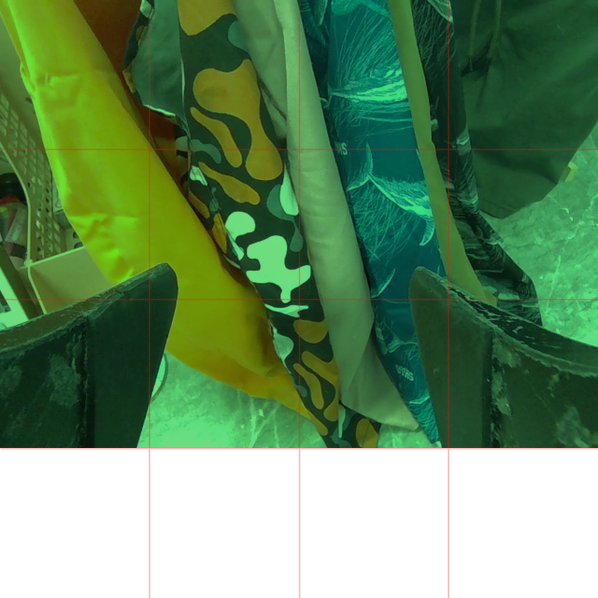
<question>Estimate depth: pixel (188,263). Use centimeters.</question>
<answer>The camera is 26.2 centimetres from pixel (188,263).</answer>
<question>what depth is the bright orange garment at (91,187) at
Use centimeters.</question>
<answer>Maybe 23.6 centimetres.</answer>
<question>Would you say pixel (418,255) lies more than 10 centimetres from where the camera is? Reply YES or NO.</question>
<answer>YES</answer>
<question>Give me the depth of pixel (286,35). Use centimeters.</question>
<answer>I'd say 20.8 centimetres.</answer>
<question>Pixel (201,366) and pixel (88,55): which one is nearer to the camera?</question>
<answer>It's pixel (88,55).</answer>
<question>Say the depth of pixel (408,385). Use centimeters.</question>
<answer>It's about 34.5 centimetres away.</answer>
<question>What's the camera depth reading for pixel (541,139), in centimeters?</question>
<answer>The depth is 40.7 centimetres.</answer>
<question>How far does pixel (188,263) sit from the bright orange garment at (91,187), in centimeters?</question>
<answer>Looks like 7.3 centimetres.</answer>
